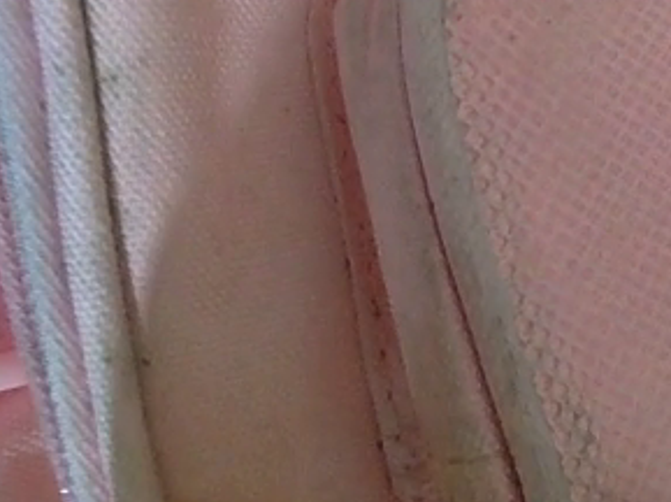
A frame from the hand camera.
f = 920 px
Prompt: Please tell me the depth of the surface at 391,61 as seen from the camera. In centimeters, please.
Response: Its depth is about 9.1 centimeters.

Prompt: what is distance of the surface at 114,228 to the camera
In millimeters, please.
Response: Approximately 91 millimeters.

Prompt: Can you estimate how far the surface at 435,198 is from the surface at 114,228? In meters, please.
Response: Just about 0.031 meters.

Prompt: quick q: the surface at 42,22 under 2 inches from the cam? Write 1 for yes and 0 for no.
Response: 0

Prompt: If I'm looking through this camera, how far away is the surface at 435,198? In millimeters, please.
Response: The camera is 89 millimeters from the surface at 435,198.

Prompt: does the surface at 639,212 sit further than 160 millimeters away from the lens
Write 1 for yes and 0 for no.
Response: 0

